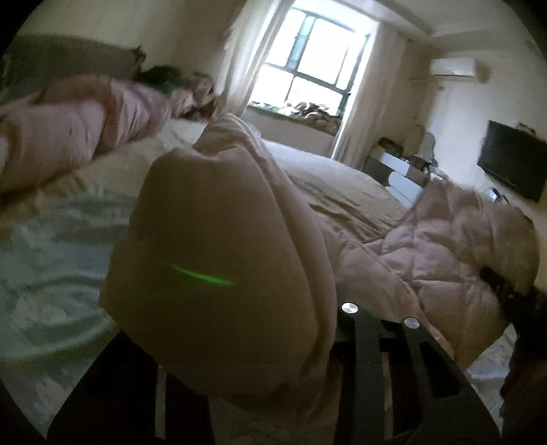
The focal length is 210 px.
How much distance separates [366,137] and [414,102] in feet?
3.32

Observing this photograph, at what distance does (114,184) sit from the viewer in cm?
41.0

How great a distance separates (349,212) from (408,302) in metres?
0.57

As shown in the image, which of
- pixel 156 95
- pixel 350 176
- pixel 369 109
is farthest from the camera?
pixel 369 109

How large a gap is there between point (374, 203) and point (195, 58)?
101.72 inches

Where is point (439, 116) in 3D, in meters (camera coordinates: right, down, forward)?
(2.007, -1.221, 1.724)

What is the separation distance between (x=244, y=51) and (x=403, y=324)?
8.664 feet

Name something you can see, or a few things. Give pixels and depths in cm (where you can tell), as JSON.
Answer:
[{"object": "pink padded coat", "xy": [218, 239], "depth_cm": 6.1}, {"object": "pale green patterned blanket", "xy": [51, 257]}, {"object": "dark TV", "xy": [513, 160]}, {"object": "beige sheet", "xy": [342, 185]}, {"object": "bright window", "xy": [315, 68]}]

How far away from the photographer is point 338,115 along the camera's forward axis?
244.7 cm

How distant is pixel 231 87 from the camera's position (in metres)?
2.00

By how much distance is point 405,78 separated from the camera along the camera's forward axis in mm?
2011

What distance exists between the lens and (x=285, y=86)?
9.020ft

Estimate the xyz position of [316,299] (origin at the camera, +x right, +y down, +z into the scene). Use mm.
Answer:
(14, 28, 67)

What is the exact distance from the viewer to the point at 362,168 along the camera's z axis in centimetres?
266.7

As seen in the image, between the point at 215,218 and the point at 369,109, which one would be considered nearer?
the point at 215,218

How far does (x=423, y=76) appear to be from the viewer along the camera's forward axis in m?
1.91

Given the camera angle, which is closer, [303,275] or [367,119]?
[303,275]

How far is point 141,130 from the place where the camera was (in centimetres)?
73.6
